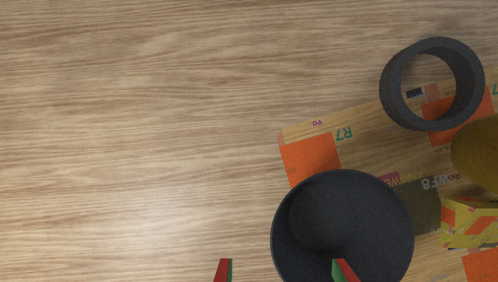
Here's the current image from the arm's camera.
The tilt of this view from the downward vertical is 2°.
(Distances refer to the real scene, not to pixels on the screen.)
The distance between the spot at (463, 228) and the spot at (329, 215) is 13.7 cm.
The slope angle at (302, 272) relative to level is 68°.
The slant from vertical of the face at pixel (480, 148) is 6°.
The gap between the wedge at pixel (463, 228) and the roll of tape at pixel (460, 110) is 7.7 cm.
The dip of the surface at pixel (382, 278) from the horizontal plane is 72°.
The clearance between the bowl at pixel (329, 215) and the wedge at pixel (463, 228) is 7.8 cm.
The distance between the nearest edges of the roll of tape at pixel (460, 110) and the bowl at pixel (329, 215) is 8.0 cm.
